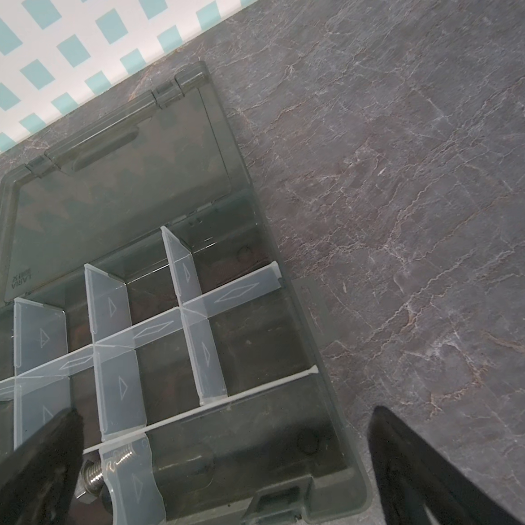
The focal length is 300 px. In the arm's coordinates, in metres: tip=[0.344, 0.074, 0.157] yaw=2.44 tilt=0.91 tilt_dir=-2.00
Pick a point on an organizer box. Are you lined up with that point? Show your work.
Organizer box: at (245, 447)
Where the gripper would land if lowered straight down: (287, 408)
Error right in the picture ~ -0.033 m
Error up in the picture ~ -0.025 m
Picture right, in the arm's axes = (cos(yaw), sin(yaw)) = (cos(2.44), sin(2.44)) = (-0.764, 0.645)
Picture up, in the arm's axes = (-sin(yaw), cos(yaw)) = (-0.645, -0.764)
Move = error right * picture right + error up * picture up = -0.033 * (-0.764, 0.645) + (-0.025) * (-0.645, -0.764) = (0.041, -0.002) m
New position = tip + move = (0.344, 0.074) + (0.041, -0.002) = (0.385, 0.072) m
Distance to move = sqrt(0.041**2 + (-0.002)**2) = 0.041 m
Lined up (within 0.02 m)? 0.041 >= 0.02, so no
